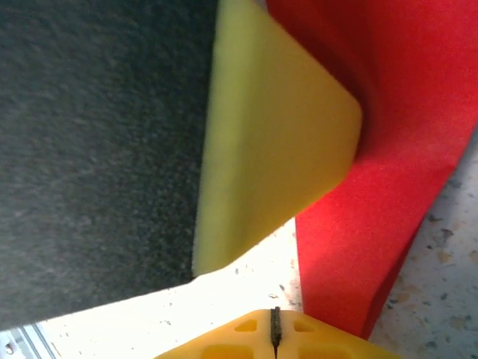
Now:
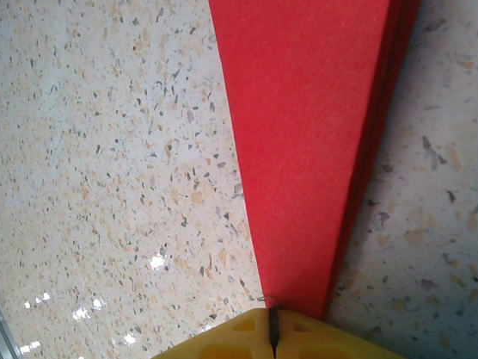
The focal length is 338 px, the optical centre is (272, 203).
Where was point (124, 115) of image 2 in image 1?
hidden
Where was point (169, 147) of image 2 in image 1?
hidden
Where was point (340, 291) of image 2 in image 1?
[392, 304]
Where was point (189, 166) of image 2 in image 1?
hidden
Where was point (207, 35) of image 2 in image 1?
hidden
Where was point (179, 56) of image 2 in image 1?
hidden
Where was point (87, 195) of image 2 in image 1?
hidden
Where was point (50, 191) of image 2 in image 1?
hidden
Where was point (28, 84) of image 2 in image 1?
hidden
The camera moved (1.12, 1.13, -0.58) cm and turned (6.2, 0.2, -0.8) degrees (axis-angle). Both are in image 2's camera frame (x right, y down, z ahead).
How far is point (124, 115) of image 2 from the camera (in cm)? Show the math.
In image 1: hidden, so can't triangulate
Estimated depth ≈ 12.7 cm
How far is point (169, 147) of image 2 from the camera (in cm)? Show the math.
In image 1: hidden, so can't triangulate
Estimated depth ≈ 11.3 cm
